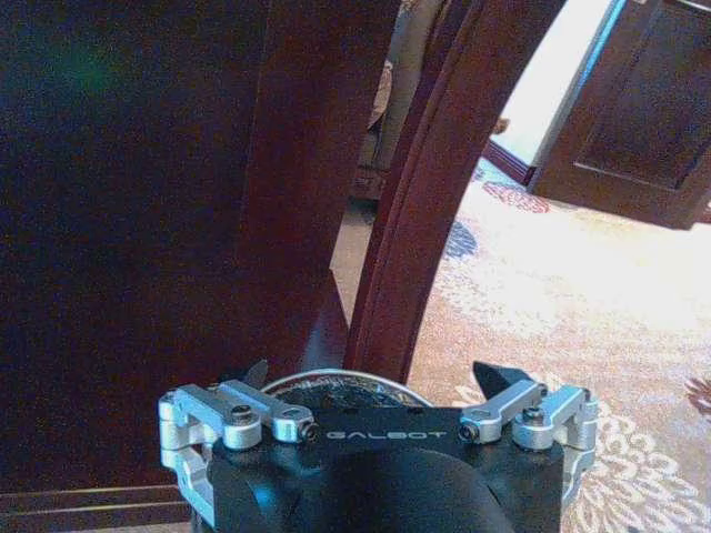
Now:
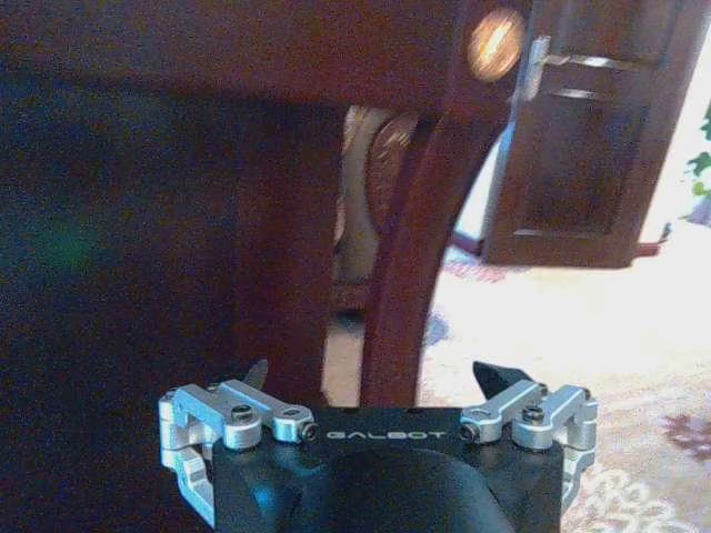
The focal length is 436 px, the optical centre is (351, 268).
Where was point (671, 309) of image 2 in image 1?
out of view
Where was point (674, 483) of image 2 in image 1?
[684, 442]
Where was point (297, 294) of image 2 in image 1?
[320, 151]
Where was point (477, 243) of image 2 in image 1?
[527, 169]
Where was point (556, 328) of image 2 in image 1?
[592, 270]
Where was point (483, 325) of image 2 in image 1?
[515, 251]
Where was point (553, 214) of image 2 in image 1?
[621, 154]
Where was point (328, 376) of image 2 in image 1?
[335, 265]
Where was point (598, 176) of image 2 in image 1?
[688, 117]
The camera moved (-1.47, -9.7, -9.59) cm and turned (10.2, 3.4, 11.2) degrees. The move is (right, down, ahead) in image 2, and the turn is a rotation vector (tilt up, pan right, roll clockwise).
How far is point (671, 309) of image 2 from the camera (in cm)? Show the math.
Match in image 1: out of view, so can't triangulate
Depth by eye ≈ 180.7 cm
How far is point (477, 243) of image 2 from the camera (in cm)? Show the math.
Match in image 1: (527, 169)
Lens distortion: small
With the camera's turn undone = (527, 169) rotated by (-10.2, -3.4, -11.2) degrees = (479, 221)
Disparity in y = 221 − 243 = -22 px
Pixels from centre = 221 − 268 = -47 px
Depth = (focal length × move down − pixels from centre × move ahead) ÷ disparity = (436 × (-9.7) − (-47) × (-9.59)) ÷ (-22) = (-4229.2 − 450.73) ÷ (-22) = -4679.93 ÷ (-22) = 212.7 cm
